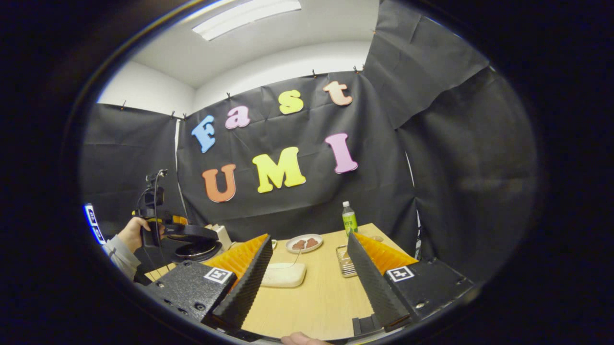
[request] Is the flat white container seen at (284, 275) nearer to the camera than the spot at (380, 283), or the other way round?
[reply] the spot at (380, 283)
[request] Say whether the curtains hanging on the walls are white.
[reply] no, they're black
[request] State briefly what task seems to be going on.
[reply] handling items on a table with grippers
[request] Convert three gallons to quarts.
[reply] 12 quarts
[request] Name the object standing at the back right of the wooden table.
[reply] a green bottle
